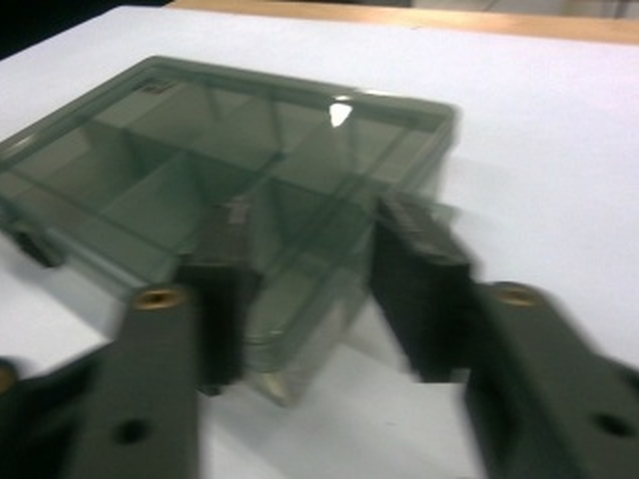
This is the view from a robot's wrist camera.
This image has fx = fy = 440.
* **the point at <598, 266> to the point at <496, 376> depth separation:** 115 mm
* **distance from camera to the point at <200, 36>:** 416 mm
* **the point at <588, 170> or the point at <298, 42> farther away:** The point at <298, 42>
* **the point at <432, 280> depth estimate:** 74 mm
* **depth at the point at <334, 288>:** 136 mm
